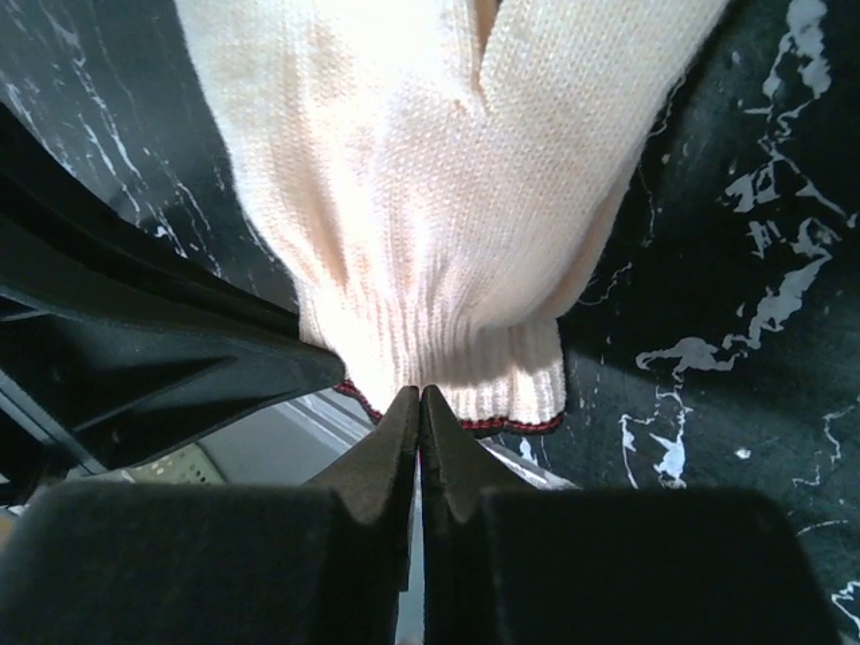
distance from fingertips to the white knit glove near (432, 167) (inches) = 2.6
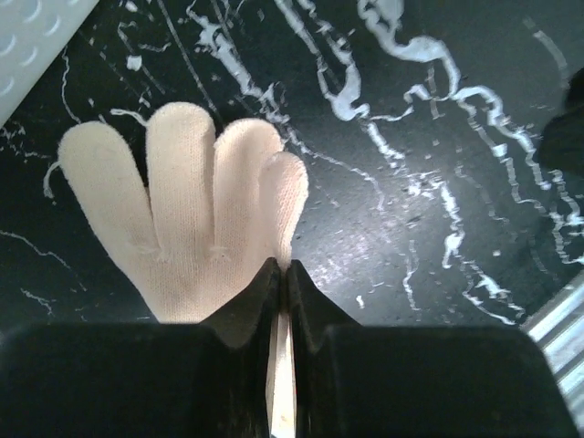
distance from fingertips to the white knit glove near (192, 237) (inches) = 1.9
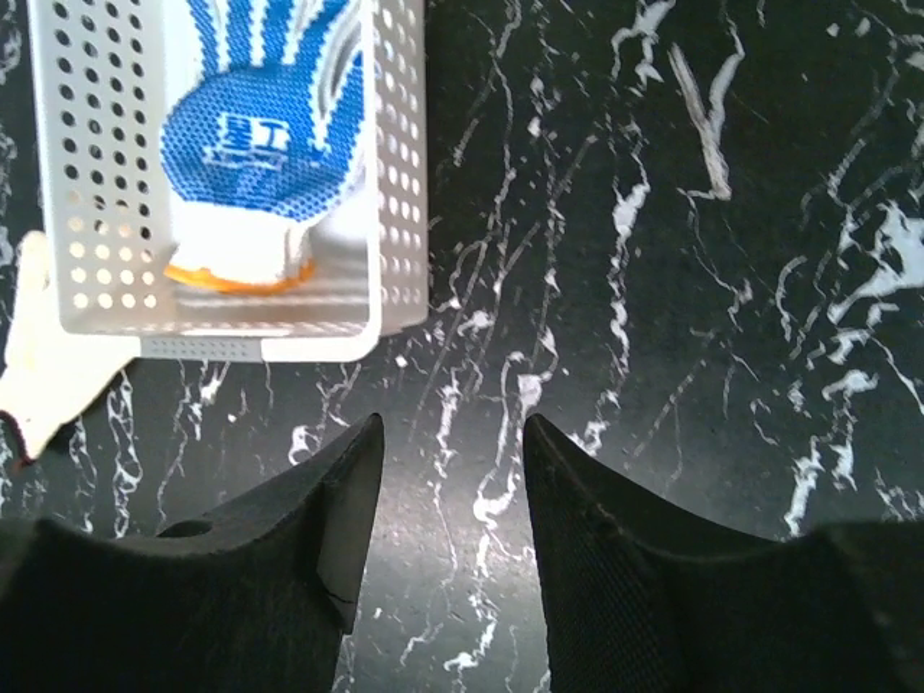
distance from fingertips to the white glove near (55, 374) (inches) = 16.4
